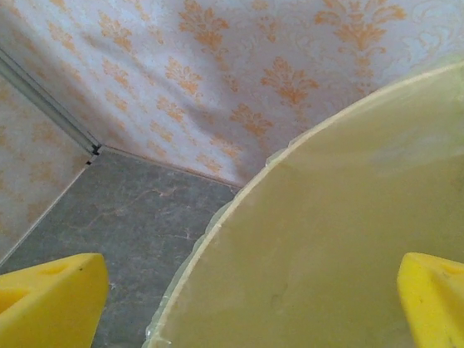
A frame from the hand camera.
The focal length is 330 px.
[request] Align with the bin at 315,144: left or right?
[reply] right
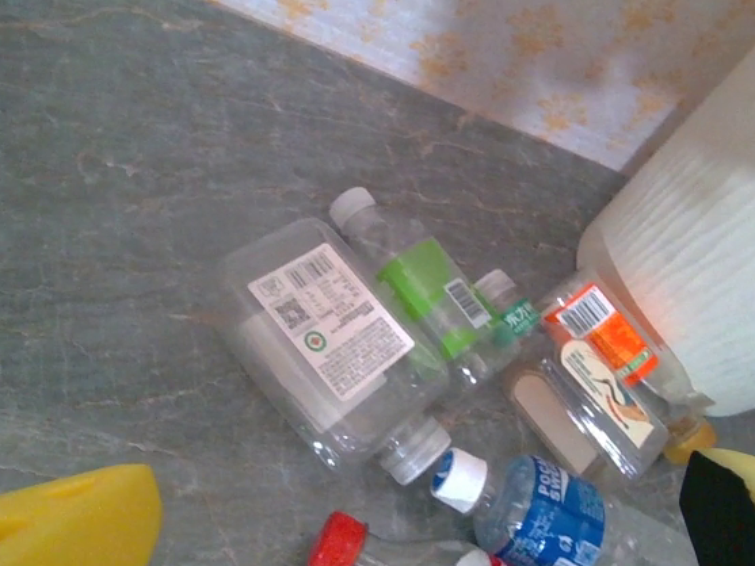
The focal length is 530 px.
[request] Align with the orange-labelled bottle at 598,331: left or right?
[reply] right
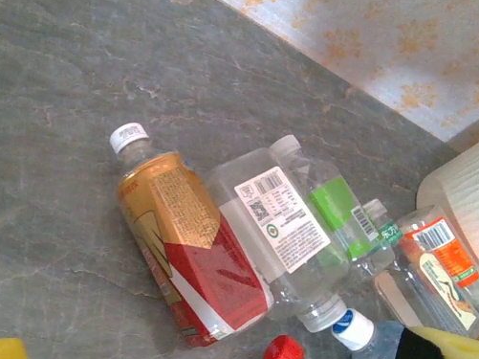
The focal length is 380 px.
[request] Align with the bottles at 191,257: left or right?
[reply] left
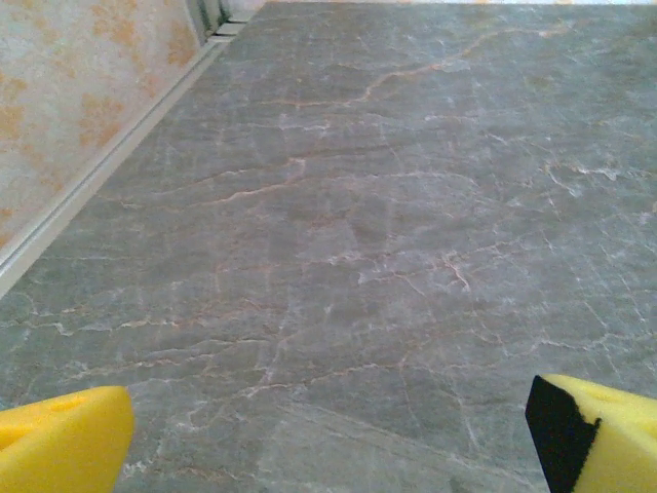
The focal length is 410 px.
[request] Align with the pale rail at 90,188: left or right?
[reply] left
